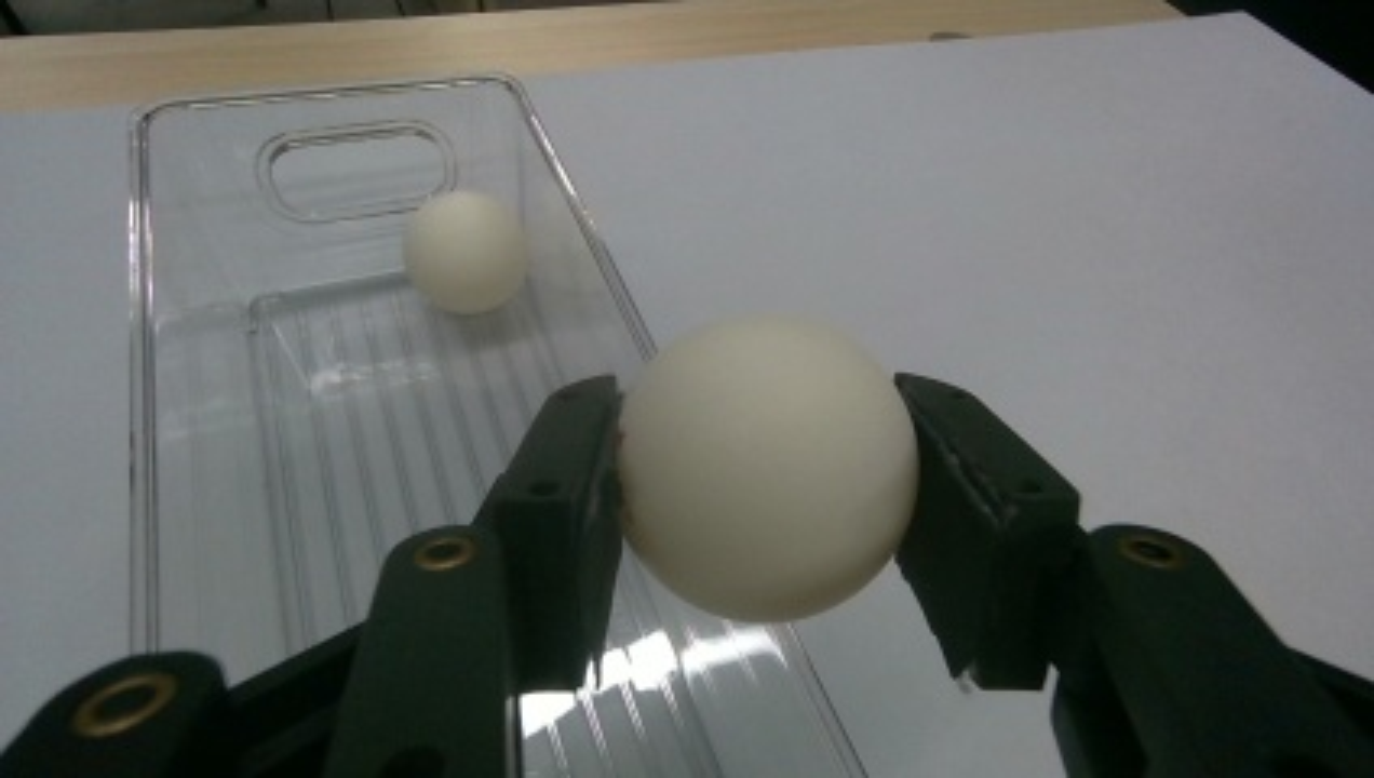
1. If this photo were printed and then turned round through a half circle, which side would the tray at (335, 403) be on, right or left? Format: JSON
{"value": "right"}
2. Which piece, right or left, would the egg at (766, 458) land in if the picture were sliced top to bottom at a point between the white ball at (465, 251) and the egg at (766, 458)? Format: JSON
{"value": "right"}
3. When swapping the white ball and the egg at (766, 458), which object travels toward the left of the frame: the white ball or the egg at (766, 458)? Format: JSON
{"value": "the egg"}
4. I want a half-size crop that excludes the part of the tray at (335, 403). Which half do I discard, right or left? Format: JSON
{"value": "left"}
